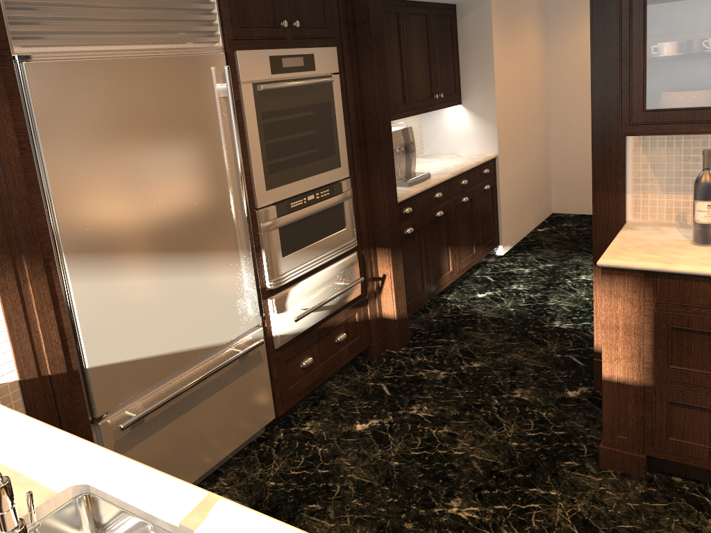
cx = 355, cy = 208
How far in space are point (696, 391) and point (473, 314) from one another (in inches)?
77.9

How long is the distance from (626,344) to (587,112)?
4310mm

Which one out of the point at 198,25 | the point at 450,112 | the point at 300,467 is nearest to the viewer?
the point at 198,25

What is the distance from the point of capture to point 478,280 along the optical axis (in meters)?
4.86

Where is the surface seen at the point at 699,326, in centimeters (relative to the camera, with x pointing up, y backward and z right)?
(-43, -224, 126)

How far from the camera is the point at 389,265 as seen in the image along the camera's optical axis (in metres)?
3.66

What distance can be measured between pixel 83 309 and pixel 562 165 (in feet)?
17.8

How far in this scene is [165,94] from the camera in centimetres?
235

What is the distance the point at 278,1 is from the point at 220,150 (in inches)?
31.5

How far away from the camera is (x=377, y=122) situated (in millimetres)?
3482

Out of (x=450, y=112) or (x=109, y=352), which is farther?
(x=450, y=112)

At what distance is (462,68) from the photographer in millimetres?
5206

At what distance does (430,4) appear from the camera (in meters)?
4.72

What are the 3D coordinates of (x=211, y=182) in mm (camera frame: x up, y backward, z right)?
(110, -2561, -602)

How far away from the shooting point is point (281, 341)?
116 inches

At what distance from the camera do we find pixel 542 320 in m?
4.00

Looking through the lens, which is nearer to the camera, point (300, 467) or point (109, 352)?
point (109, 352)

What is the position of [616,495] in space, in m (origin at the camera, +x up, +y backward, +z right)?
(-1.12, -2.39, 1.02)

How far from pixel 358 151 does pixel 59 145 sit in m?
1.78

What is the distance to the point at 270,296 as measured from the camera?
2.91 metres

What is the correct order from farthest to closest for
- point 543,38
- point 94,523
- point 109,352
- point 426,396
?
point 543,38
point 426,396
point 109,352
point 94,523

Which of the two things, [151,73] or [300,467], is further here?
[300,467]

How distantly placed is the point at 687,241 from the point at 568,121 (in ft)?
13.5
